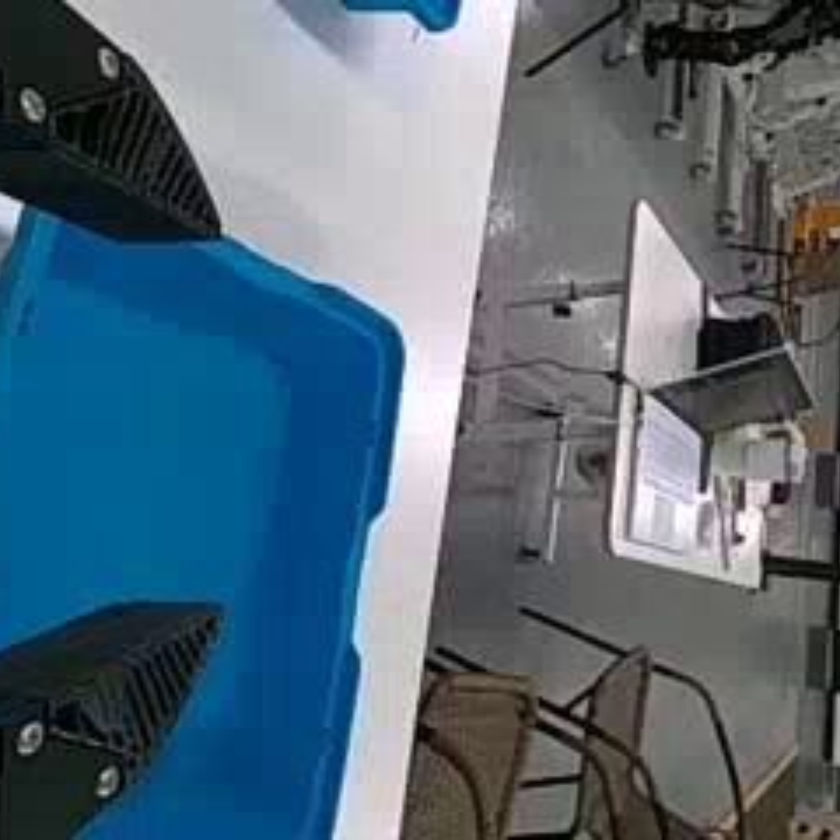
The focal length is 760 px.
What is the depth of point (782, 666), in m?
6.752
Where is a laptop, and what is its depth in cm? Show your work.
Pixel: (747, 393)
Endpoints: (631, 533), (763, 352)
Size in the image = √((763 − 631)² + (533 − 352)²) = 224 px
Real size ≈ 35.5 cm
Depth = focal length × real size ÷ size in the image = 760 × 35.5 ÷ 224 = 120.4 cm
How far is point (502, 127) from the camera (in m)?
2.282
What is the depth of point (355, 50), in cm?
55.4
